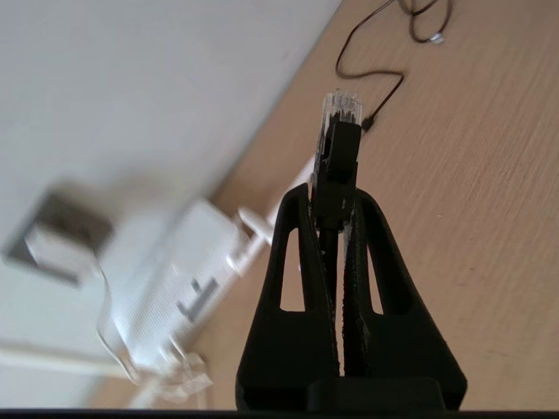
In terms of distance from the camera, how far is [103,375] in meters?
0.526

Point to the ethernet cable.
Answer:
(336,152)

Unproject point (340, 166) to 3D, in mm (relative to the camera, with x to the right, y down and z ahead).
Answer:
(18, -13, 112)

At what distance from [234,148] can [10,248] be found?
311 mm

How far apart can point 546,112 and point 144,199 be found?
0.474 meters

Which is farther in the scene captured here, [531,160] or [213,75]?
[213,75]

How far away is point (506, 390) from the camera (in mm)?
272

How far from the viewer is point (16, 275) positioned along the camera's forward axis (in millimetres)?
442

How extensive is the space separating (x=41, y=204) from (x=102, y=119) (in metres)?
0.119

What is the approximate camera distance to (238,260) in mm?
454

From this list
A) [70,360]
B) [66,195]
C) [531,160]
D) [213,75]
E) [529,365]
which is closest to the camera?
[529,365]

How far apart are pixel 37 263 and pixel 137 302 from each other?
0.123 m

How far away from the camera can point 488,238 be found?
326mm

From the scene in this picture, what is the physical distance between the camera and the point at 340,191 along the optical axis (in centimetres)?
11.2

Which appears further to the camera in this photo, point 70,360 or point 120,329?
point 120,329

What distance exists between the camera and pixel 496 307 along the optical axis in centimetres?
30.0

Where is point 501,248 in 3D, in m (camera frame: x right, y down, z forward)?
(0.191, 0.034, 0.317)

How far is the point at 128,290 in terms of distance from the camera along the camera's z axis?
0.520 meters
